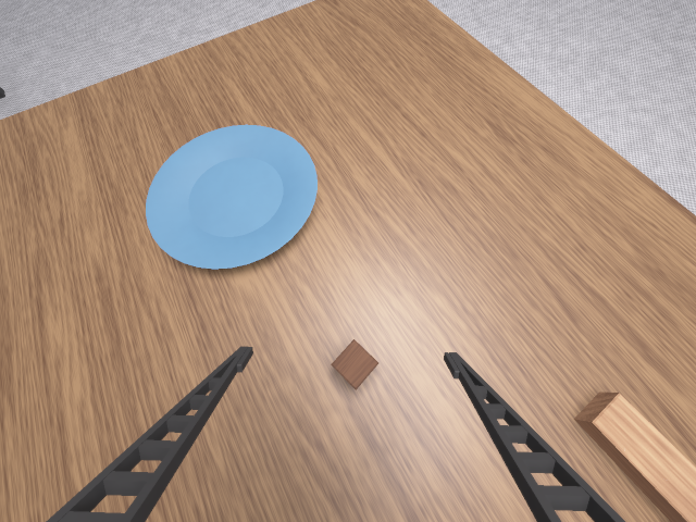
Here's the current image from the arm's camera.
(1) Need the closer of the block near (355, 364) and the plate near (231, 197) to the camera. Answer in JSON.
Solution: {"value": "block"}
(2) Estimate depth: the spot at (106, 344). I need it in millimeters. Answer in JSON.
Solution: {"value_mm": 306}
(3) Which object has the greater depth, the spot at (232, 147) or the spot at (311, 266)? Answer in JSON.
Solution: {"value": "spot at (232, 147)"}
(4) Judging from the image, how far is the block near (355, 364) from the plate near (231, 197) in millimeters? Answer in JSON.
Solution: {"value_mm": 255}
